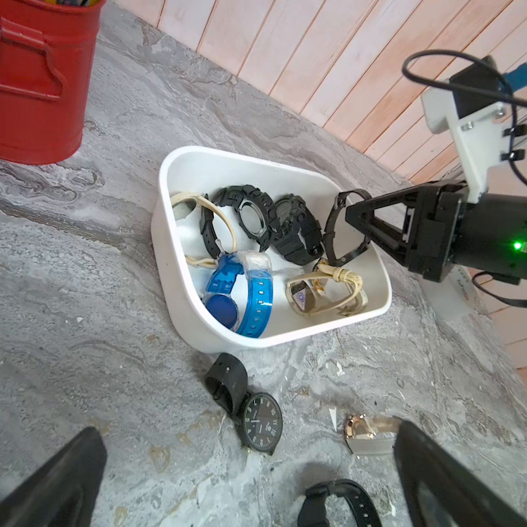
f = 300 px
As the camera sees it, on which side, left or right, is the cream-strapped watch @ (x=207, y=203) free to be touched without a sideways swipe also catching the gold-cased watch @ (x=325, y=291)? left
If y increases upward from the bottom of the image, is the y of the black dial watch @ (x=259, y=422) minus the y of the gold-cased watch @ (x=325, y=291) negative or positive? negative
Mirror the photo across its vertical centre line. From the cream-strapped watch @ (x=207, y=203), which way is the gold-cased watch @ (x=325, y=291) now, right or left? left
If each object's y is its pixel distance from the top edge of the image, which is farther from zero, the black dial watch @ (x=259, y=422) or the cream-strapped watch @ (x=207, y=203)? the black dial watch
